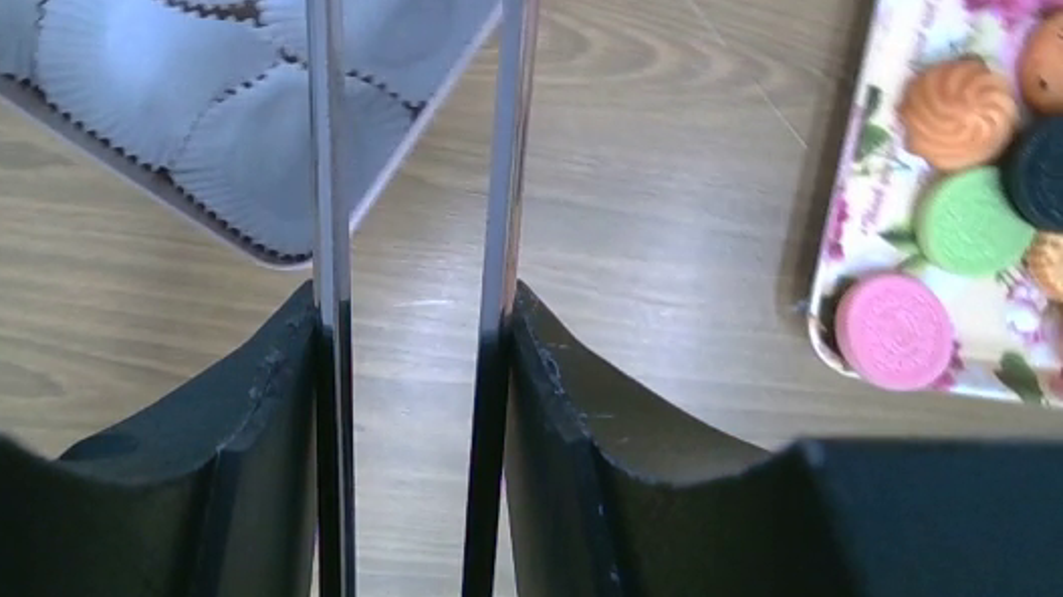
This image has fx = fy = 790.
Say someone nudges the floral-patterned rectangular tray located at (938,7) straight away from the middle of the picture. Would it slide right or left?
right

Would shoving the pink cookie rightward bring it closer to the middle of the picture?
no

